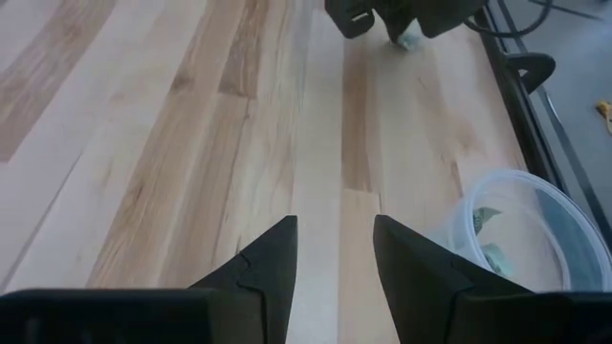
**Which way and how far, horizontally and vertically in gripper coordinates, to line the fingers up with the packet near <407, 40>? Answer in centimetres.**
It's 12.7 cm right and 7.8 cm up.

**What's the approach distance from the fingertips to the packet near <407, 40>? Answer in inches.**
About 14.3 in along the axis.

